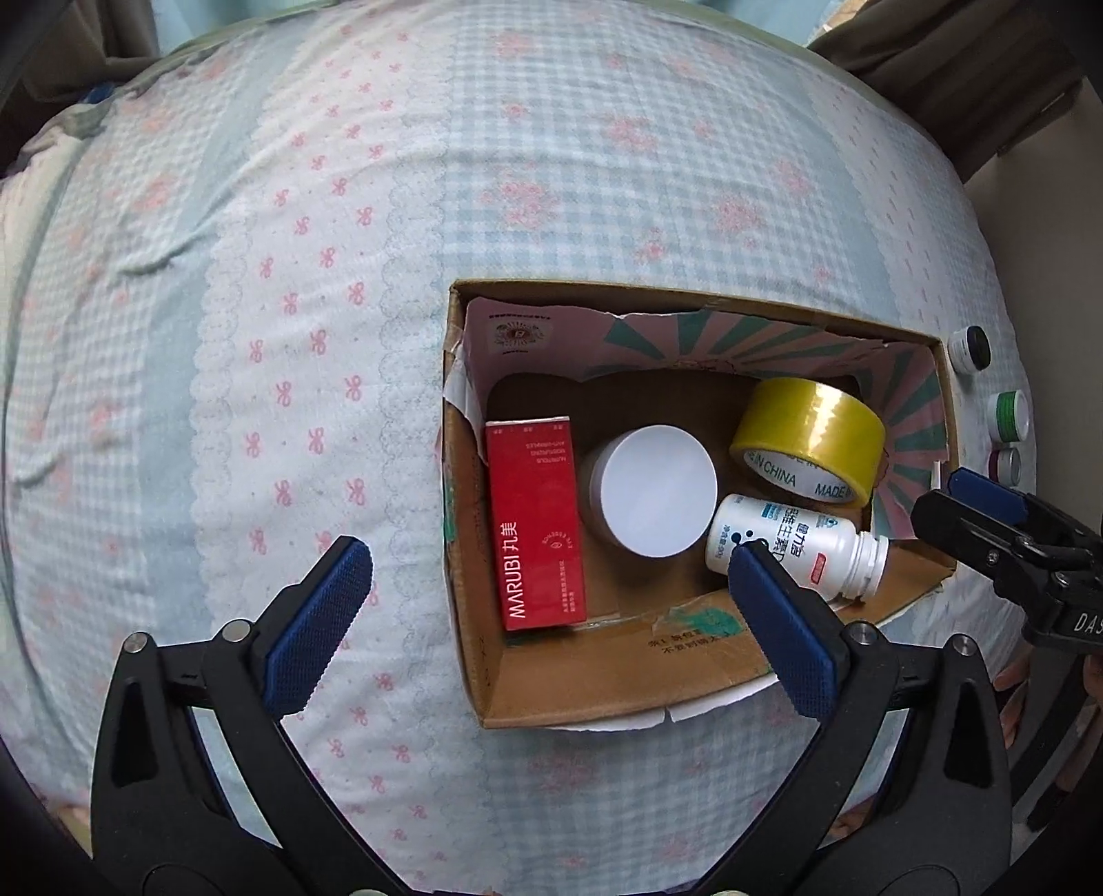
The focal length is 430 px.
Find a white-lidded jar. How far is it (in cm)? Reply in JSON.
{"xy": [649, 486], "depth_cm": 20.8}
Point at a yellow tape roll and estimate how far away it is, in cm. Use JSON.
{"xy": [806, 437], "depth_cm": 18.8}
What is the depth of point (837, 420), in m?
0.184
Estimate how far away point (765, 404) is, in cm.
21.1
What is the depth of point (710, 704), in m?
0.151
